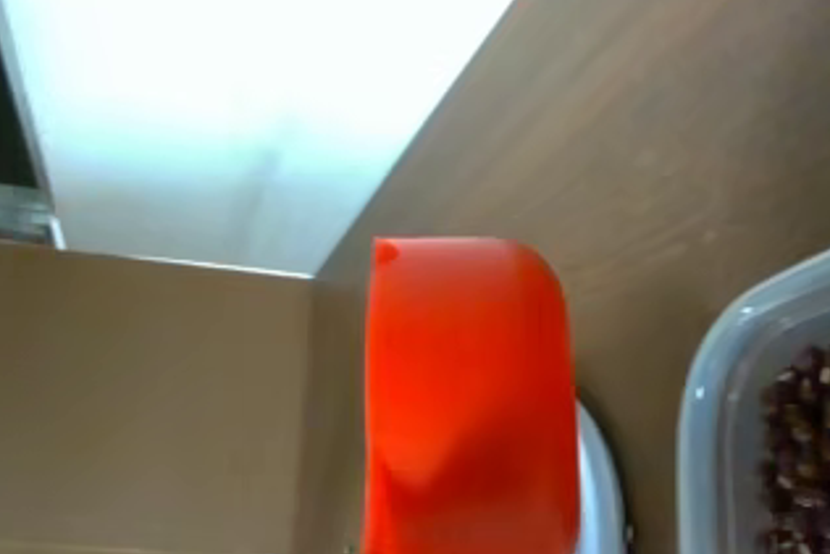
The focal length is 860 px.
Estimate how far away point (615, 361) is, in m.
0.416
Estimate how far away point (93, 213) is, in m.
1.117
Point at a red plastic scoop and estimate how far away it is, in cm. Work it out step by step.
Position in the image: (471, 523)
Opposite edges: (369, 420), (573, 420)
Apparent size = 573 - 369 = 204 px
True size ≈ 2.9 cm
Depth = focal length × true size / apparent size = 860 × 2.9 / 204 = 12.2 cm
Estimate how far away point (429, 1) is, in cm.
63.4
